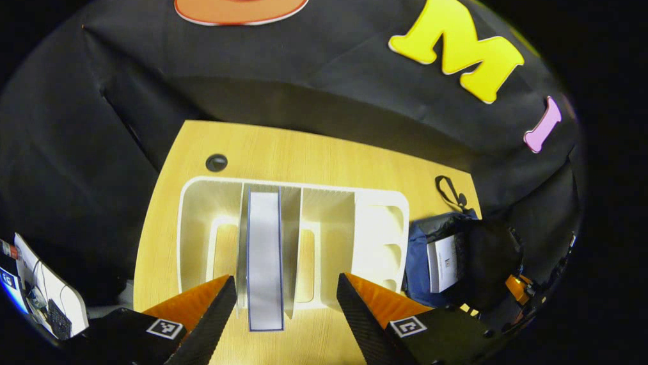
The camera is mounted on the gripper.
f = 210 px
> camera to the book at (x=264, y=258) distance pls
164 millimetres
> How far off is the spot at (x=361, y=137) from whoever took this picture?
575 millimetres
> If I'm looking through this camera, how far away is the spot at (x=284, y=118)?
498 millimetres
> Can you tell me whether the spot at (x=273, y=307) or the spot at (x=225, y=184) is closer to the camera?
The spot at (x=273, y=307)
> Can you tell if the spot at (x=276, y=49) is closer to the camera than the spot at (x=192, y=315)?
No
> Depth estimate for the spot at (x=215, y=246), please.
347 millimetres
